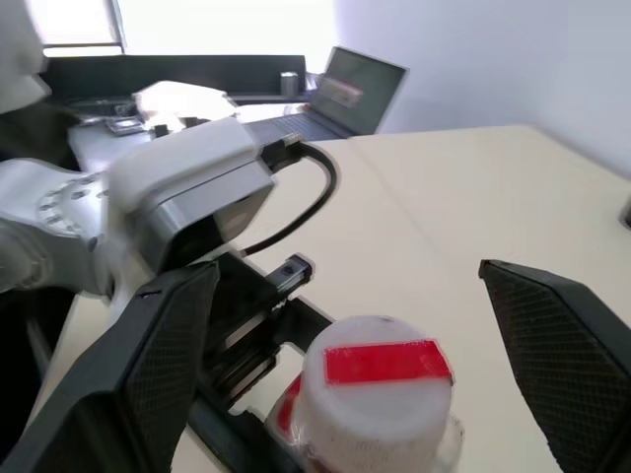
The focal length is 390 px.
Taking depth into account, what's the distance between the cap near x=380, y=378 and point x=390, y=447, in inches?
0.6 inches
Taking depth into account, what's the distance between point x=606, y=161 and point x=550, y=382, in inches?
31.0 inches
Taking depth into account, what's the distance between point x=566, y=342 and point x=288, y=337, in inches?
4.8 inches
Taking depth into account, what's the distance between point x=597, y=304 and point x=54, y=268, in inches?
9.7 inches
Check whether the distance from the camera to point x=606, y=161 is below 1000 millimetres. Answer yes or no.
yes
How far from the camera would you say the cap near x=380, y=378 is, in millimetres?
100 millimetres
